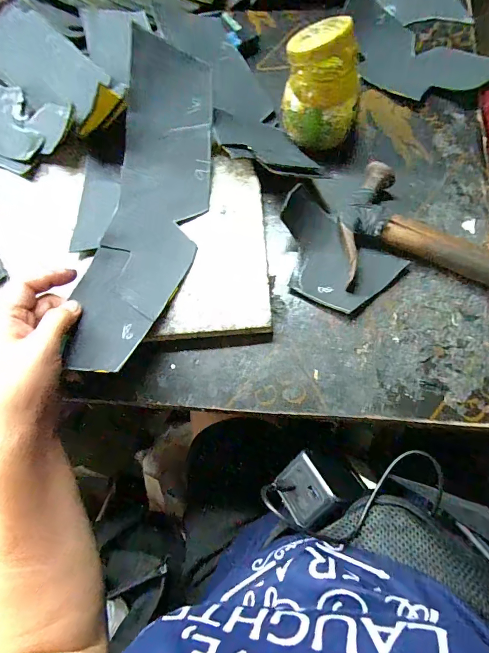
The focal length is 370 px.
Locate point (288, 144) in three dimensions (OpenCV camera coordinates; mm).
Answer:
(45, -186, 377)

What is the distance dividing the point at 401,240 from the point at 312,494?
0.771ft

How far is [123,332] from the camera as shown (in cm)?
31.6

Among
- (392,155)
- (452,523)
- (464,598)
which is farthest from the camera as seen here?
(392,155)

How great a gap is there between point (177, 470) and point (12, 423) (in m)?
0.299

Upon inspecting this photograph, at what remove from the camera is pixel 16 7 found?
451 millimetres

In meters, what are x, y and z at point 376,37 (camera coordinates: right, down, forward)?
(0.148, -0.322, 0.413)

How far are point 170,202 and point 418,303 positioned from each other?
0.250m

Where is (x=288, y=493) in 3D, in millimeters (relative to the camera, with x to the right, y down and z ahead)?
(40, 150, 332)

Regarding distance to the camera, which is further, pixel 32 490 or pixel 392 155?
pixel 392 155

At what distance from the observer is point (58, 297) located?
0.325m

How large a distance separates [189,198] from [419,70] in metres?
0.288

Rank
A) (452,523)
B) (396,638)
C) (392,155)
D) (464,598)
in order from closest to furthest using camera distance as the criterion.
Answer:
(396,638)
(464,598)
(452,523)
(392,155)

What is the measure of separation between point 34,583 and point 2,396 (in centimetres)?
14.7

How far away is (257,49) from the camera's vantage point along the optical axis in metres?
0.431

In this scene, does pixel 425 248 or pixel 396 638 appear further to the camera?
pixel 425 248

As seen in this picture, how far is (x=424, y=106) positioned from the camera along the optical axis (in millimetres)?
389

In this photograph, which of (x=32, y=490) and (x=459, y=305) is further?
(x=459, y=305)

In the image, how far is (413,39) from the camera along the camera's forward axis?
40.8cm

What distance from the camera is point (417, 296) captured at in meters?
0.332

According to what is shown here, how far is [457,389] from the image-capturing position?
305 mm

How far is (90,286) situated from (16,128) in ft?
0.725

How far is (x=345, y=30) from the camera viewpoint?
29.8 cm
